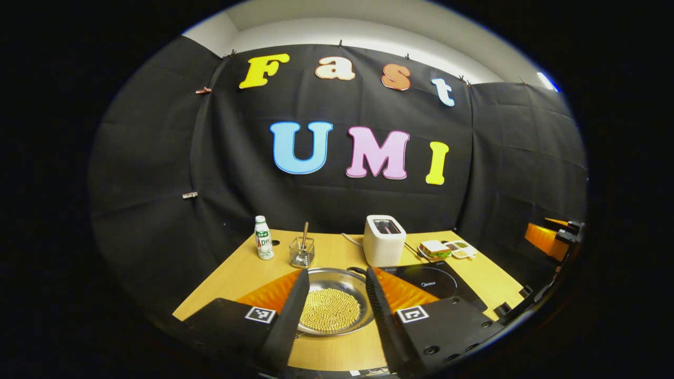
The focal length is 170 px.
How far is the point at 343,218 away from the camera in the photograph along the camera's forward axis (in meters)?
0.978

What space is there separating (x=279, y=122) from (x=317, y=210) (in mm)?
600

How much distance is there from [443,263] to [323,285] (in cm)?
44.9

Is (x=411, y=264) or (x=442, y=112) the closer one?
(x=411, y=264)

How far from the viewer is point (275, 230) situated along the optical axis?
87.5cm

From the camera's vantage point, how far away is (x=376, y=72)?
755 millimetres

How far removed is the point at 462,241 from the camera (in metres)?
0.663

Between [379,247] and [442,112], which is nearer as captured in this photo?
[379,247]

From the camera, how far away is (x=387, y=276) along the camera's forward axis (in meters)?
0.119

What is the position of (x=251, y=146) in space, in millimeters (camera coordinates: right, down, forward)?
(-500, -296, 828)

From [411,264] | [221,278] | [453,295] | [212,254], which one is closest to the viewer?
[453,295]

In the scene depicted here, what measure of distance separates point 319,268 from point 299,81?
1038 millimetres

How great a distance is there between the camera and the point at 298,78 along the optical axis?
74.2 cm

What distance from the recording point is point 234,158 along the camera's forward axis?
82.7 cm

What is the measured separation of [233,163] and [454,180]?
4.572ft

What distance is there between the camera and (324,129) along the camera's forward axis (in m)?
0.839

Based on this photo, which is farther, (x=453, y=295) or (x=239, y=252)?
(x=239, y=252)

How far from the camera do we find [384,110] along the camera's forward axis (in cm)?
82.7

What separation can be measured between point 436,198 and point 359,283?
82.6 centimetres

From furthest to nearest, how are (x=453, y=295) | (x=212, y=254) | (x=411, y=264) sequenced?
(x=212, y=254) > (x=411, y=264) > (x=453, y=295)

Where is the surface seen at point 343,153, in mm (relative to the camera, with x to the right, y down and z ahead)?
(14, -236, 881)

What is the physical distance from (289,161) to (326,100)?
0.432 m

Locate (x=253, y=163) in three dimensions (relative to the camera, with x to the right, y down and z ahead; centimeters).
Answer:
(-49.0, -18.9, 85.0)
